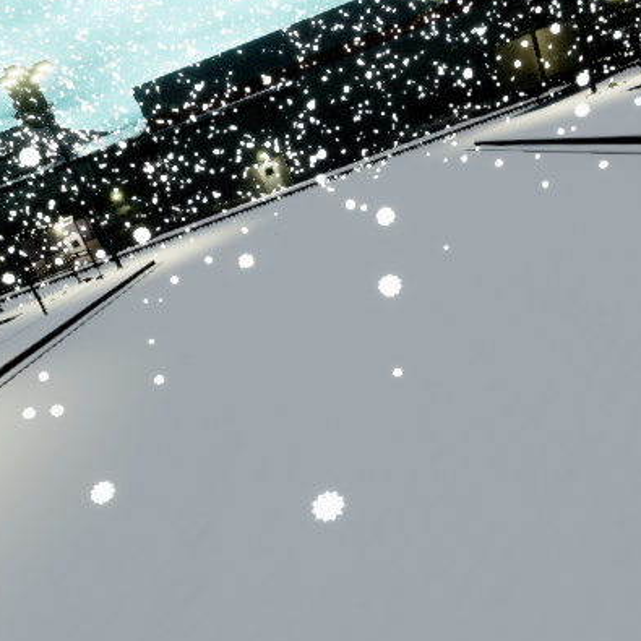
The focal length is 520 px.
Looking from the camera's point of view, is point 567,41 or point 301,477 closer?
point 301,477

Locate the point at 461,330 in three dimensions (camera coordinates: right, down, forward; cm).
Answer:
(158, 9, 582)

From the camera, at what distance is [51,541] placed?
4.90 m

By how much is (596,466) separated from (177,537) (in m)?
3.10

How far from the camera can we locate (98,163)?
4008 centimetres

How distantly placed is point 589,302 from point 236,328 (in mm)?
5781

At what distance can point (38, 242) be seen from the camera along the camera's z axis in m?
44.1

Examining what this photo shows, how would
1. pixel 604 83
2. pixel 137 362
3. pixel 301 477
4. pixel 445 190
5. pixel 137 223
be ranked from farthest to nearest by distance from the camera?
pixel 137 223 > pixel 604 83 > pixel 445 190 > pixel 137 362 > pixel 301 477

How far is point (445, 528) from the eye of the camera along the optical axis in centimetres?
330

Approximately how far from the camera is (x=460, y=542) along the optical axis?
124 inches

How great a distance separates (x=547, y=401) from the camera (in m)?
4.06

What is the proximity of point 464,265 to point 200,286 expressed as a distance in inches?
341

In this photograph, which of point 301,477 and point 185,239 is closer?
point 301,477

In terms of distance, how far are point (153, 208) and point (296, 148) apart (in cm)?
1240

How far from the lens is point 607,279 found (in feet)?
18.6

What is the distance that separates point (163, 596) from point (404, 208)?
12.3m

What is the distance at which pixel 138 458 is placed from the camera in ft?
19.1

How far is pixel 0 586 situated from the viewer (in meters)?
4.52

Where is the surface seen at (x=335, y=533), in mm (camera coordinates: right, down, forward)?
(100, 1435, 3640)

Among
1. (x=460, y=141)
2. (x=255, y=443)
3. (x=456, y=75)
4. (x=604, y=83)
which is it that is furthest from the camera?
(x=456, y=75)

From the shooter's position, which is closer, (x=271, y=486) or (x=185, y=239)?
(x=271, y=486)

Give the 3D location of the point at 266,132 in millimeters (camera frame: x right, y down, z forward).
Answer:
(-4200, -14815, 39806)

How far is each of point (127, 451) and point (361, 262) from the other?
5.97 m
